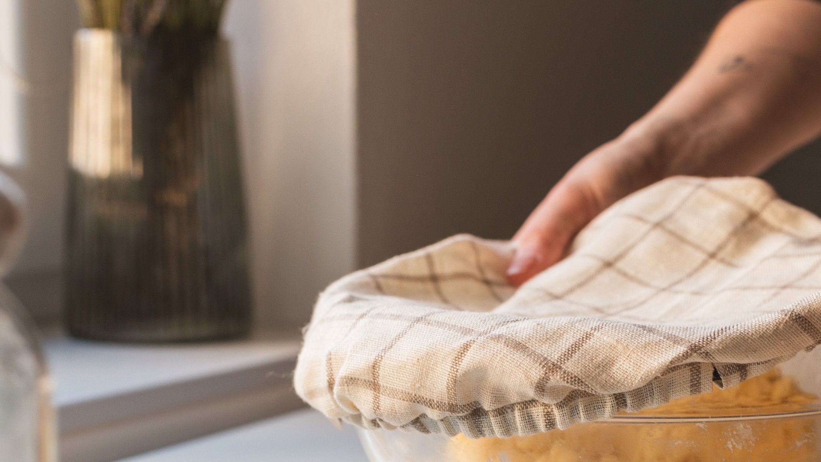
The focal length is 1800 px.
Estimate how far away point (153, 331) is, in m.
1.242
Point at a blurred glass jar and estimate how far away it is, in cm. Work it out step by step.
Pixel: (154, 192)
Edge pixels: (147, 36), (161, 339)
Size in pixels = sqrt((161 - 147)^2 + (339 - 36)^2) = 303 px
Physical size ≈ 20.8 cm
Depth = focal length * physical size / size in pixels = 1800 * 20.8 / 303 = 123.6 cm
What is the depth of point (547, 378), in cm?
65.3
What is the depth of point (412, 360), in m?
0.673
